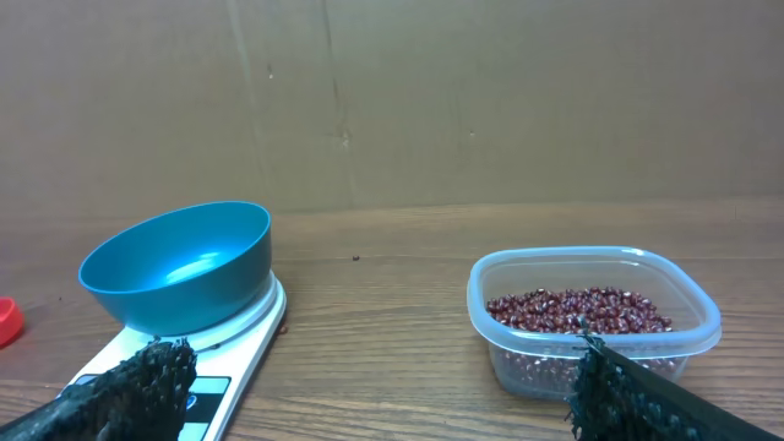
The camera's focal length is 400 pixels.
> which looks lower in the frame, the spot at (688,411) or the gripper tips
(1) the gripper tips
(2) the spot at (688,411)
(2)
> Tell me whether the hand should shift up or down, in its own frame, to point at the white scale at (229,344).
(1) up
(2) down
(2)
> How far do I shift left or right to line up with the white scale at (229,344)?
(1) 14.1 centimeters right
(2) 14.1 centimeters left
(2)
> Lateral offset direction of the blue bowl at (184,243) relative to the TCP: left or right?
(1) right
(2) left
(2)
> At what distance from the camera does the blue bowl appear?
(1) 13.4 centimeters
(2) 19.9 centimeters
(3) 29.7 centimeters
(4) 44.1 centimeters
(4)
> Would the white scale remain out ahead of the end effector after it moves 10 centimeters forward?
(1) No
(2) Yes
(2)
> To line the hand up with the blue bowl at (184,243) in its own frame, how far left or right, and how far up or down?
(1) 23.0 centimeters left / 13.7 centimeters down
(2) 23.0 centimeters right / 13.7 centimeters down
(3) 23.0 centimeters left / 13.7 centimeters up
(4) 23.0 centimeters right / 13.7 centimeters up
(1)
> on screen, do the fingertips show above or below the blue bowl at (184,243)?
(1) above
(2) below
(2)
